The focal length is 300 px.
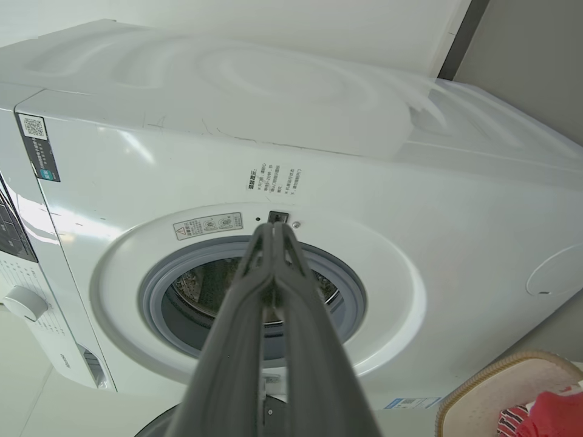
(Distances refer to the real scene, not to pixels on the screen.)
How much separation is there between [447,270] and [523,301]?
6.48 inches

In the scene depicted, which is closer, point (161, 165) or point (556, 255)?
point (161, 165)

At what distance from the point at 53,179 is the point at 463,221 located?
424 millimetres

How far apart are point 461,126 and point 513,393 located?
0.409 m

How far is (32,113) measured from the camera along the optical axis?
0.760ft

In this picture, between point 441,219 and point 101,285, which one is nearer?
point 441,219

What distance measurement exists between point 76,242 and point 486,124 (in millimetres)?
589

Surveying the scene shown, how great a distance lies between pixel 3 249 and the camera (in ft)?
1.108

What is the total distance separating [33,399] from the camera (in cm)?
105.7

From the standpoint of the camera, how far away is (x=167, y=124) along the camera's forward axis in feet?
0.831

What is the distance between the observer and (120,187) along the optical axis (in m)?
0.281

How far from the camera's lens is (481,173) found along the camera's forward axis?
0.308m

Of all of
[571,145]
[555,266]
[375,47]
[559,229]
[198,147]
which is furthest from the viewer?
[375,47]

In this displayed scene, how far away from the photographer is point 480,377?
45.2 cm

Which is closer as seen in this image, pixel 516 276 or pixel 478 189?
pixel 478 189

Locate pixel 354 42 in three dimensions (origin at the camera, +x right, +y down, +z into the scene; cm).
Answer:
(16.0, -45.3, 77.0)

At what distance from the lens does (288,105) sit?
355mm

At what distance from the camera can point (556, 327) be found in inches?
19.36

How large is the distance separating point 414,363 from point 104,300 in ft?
1.741

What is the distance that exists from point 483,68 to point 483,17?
133 mm

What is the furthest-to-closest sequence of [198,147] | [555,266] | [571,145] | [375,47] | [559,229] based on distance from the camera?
[375,47], [571,145], [555,266], [559,229], [198,147]

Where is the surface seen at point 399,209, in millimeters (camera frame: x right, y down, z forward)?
(111, -10, 319)

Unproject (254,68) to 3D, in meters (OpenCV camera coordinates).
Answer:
(-0.060, -0.239, 0.471)
